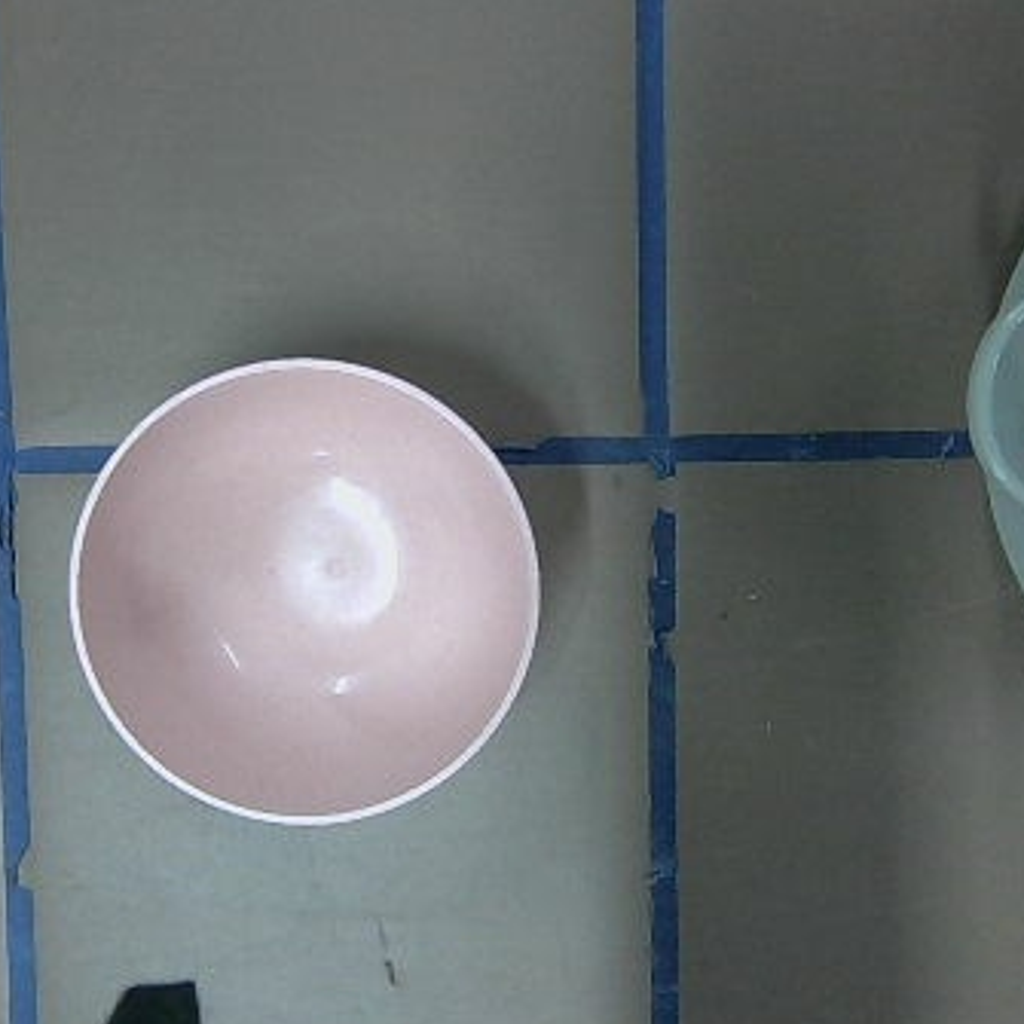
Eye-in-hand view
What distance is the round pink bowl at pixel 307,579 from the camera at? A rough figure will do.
20 in.
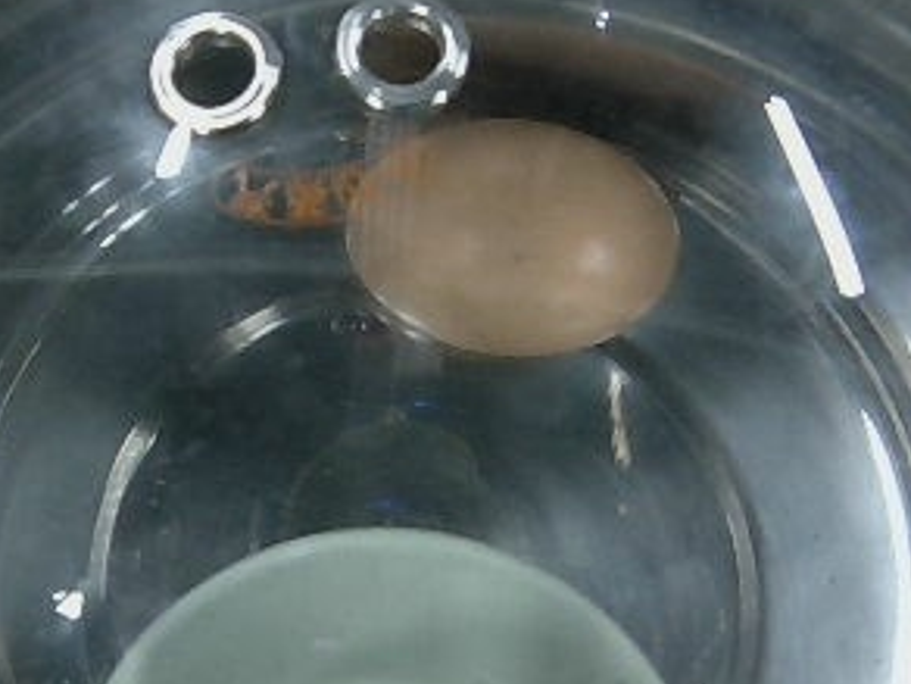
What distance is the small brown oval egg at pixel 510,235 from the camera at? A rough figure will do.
10 in.
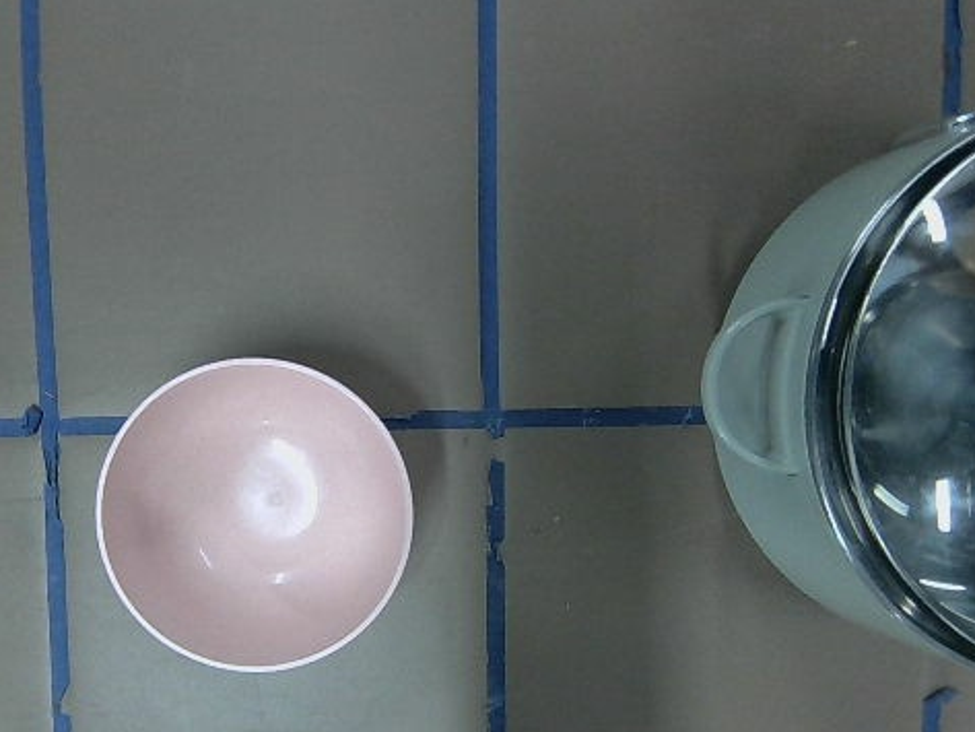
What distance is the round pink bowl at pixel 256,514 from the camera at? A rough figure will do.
20 in.
